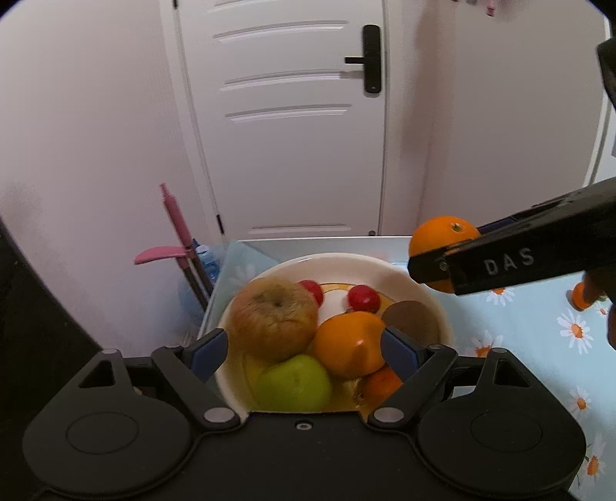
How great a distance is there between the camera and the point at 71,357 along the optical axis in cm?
33.7

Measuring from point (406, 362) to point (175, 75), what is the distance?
1.225 metres

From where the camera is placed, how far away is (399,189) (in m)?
1.203

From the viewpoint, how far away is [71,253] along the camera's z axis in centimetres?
51.0

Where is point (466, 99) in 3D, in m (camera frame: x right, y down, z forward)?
(0.494, -0.512, 0.668)

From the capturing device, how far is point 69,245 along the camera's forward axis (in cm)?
50.3

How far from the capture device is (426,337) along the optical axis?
0.702 ft

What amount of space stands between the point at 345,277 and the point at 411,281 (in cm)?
7.0

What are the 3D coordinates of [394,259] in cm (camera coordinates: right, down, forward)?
(10.5, -0.9, 32.8)

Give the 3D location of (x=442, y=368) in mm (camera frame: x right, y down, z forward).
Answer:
(44, 32, 81)

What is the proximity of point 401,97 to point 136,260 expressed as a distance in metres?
1.041

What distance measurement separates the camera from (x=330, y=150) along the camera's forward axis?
1.099 m

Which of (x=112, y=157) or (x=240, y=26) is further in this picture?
(x=240, y=26)

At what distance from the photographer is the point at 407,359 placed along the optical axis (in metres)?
0.112

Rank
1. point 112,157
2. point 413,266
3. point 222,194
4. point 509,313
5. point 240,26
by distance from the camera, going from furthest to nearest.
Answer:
1. point 222,194
2. point 240,26
3. point 112,157
4. point 509,313
5. point 413,266

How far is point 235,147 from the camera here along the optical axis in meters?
1.100

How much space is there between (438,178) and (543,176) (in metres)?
0.628

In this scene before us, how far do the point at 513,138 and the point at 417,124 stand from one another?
1.885ft

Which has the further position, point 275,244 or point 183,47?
point 183,47

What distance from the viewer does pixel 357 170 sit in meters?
1.156

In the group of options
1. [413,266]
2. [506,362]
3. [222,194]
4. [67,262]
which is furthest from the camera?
[222,194]

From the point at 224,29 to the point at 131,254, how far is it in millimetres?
872

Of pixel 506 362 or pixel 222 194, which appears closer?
pixel 506 362
